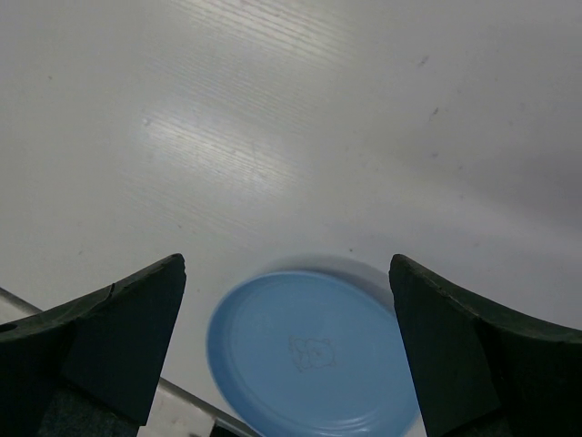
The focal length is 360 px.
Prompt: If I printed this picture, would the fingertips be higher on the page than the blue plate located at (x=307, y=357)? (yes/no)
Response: yes

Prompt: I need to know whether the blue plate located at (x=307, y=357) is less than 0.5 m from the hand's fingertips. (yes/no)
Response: yes

